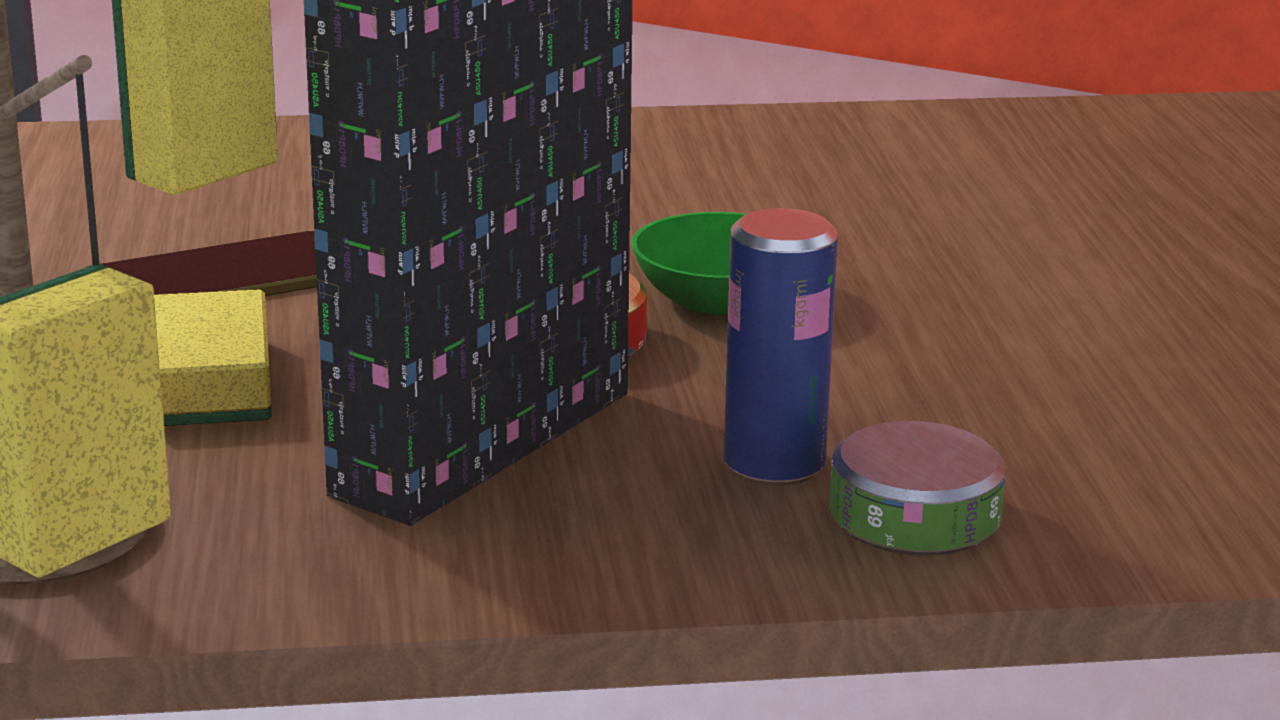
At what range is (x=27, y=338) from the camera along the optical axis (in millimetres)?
897

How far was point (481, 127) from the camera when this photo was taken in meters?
1.113

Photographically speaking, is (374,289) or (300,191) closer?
(374,289)

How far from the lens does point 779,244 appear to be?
113.5cm

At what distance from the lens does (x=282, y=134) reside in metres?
1.683

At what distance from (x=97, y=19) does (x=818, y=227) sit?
3592mm

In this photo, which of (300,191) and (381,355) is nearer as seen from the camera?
(381,355)

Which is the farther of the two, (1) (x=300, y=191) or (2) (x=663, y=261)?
(1) (x=300, y=191)

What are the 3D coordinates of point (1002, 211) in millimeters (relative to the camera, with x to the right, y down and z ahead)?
(242, -99, 1559)

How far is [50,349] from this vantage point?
2.977ft

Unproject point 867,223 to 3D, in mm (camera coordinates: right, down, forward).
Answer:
(150, -90, 1535)

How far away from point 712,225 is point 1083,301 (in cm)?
23.1

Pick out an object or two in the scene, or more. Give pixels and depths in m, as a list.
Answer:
- can (779,345): 1.154 m

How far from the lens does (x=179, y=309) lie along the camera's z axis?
130.4 cm

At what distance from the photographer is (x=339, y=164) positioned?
108.9 cm

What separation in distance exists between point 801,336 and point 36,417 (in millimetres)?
400

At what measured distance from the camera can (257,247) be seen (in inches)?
57.44

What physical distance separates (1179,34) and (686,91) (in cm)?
86.4
